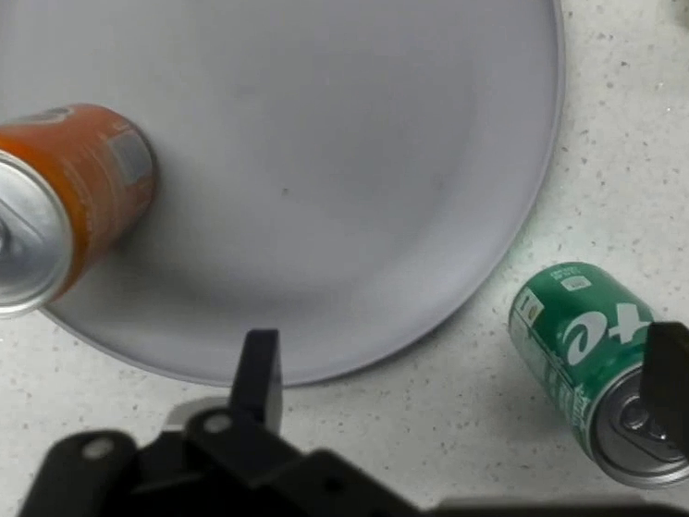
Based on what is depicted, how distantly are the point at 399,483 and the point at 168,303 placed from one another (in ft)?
0.511

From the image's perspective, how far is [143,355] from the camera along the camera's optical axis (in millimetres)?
315

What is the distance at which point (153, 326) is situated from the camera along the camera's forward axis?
0.313m

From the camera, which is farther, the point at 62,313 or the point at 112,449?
the point at 62,313

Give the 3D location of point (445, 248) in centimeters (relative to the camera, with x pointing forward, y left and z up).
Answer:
(31.7, -4.7, 0.5)

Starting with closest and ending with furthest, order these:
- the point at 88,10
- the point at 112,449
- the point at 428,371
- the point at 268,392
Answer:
the point at 112,449 → the point at 268,392 → the point at 88,10 → the point at 428,371

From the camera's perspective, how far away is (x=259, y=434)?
0.112m

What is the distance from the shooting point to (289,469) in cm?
9.6

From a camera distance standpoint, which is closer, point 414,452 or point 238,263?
point 238,263

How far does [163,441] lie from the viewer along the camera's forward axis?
0.118 m

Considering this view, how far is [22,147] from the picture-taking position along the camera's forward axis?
0.202m

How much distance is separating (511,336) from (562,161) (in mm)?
85

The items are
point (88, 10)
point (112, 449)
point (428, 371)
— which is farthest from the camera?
point (428, 371)

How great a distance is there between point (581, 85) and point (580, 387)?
0.446 feet

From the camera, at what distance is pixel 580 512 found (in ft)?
0.315

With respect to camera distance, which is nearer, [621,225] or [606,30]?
[606,30]

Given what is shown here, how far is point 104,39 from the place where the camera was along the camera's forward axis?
281mm

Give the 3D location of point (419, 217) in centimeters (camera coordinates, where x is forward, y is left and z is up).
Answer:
(31.5, -3.4, 1.9)

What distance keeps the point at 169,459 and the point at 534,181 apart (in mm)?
232

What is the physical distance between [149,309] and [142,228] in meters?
0.038

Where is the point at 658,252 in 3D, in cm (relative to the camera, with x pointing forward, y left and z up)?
(32.8, -15.0, 0.2)

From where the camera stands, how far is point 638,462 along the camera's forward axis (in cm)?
24.0

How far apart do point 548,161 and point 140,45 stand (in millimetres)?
180
